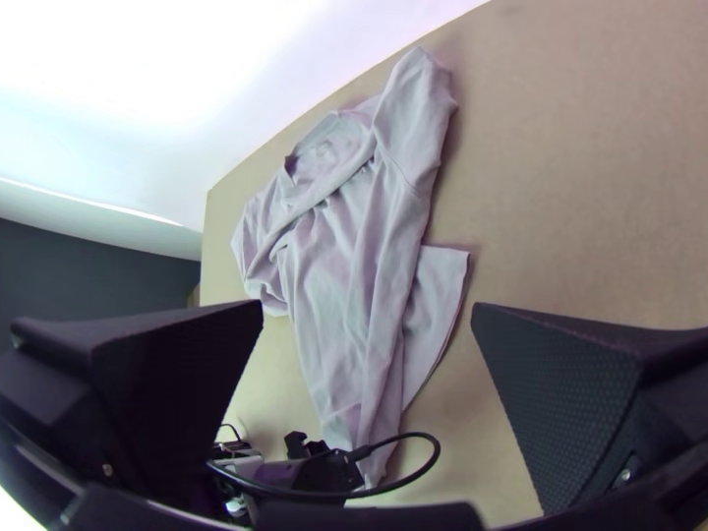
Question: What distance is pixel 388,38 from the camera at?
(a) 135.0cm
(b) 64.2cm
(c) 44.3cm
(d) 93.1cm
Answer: c

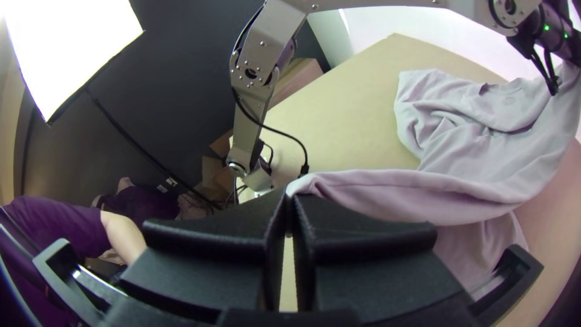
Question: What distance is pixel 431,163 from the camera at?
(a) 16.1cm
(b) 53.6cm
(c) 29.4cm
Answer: c

